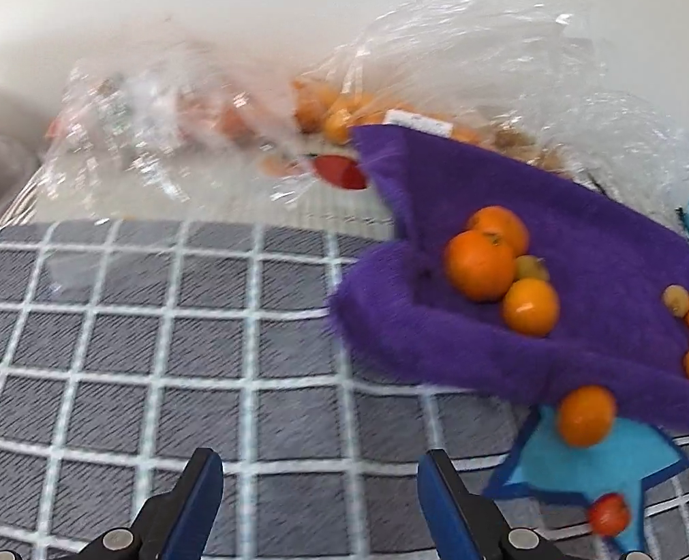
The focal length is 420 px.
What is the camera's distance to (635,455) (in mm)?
185

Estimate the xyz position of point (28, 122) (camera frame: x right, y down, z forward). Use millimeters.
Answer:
(-371, -212, 377)

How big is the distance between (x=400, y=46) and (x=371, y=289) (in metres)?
0.277

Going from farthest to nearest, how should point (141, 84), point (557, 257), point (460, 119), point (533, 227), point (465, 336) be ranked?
point (460, 119) > point (533, 227) > point (557, 257) > point (141, 84) > point (465, 336)

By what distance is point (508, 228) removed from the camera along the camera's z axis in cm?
25.1

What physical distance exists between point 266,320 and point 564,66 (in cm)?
41.0

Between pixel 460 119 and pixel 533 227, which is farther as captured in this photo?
pixel 460 119

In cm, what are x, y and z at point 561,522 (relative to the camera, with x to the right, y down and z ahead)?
(10.4, 10.7, 15.3)

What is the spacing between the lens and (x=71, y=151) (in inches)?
8.49

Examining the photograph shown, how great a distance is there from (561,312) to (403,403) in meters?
0.135

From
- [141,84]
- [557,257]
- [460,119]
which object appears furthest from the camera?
[460,119]

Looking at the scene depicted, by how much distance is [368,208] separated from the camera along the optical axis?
29.7 cm

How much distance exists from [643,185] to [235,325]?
1.607 ft

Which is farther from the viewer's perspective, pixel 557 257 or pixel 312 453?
pixel 557 257

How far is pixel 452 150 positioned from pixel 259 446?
0.266m

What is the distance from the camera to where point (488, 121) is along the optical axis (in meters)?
0.384

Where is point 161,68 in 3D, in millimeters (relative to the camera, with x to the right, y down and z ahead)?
(-130, -163, 263)

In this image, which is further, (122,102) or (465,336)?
(122,102)

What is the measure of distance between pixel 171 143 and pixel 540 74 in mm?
360

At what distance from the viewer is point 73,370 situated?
0.532 ft

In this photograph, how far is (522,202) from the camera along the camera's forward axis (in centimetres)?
33.0

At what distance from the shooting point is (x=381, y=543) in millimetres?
136

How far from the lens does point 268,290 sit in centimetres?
21.5
